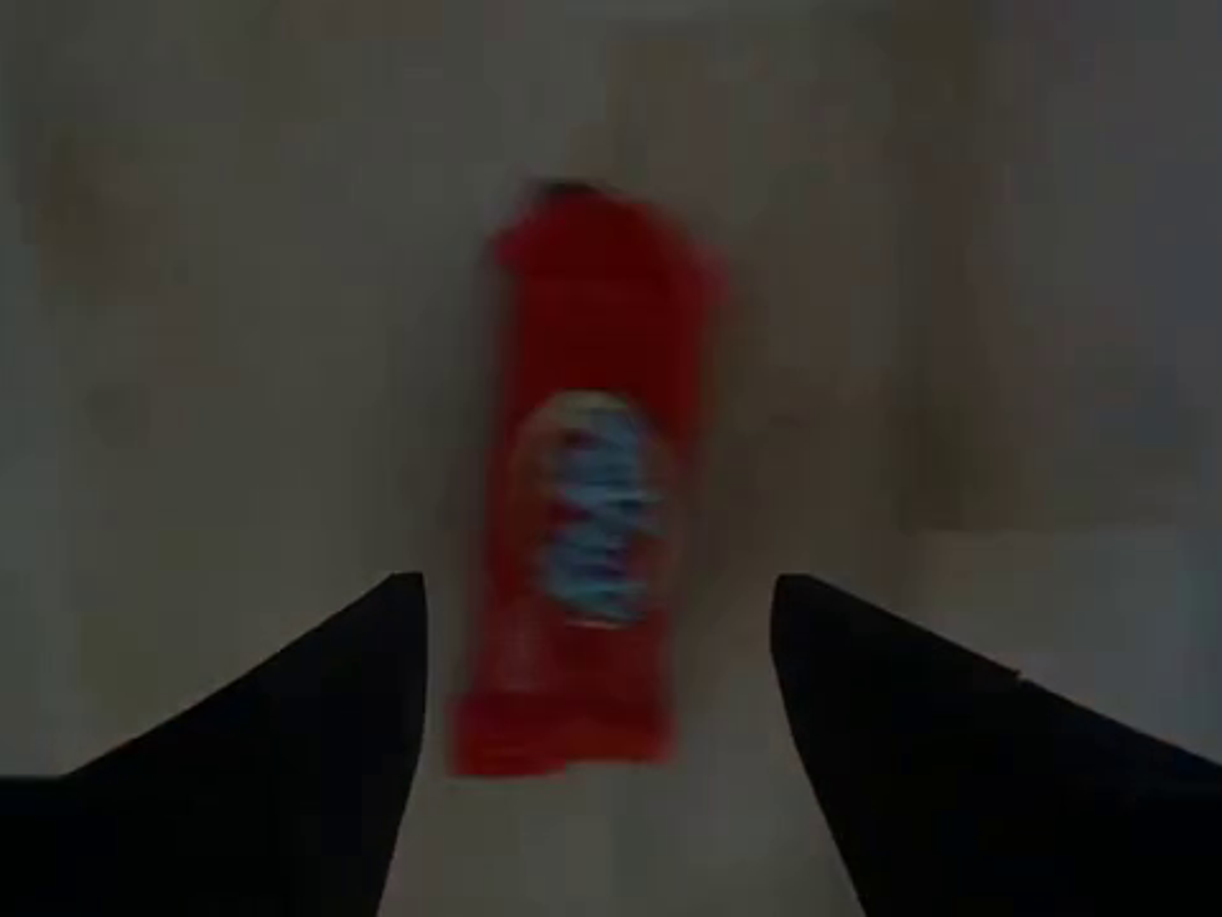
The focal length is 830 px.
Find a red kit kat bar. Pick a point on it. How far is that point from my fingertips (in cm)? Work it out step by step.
Where the fingertips would meet: pixel (611, 605), depth ≈ 10.9 cm
Red kit kat bar: pixel (566, 701), depth ≈ 13.2 cm
Forward = object depth − fingertip depth = 13.2 − 10.9 = 2.3 cm
Right of the fingertips ≈ -0.5 cm
Down from the fingertips ≈ 1.9 cm
Straight-line distance = √(forward² + right² + down²) = √(2.3² + (-0.5)² + 1.9²) = 3.0 cm
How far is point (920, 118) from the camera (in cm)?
11.8
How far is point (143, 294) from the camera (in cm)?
13.9
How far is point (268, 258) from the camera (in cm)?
13.5
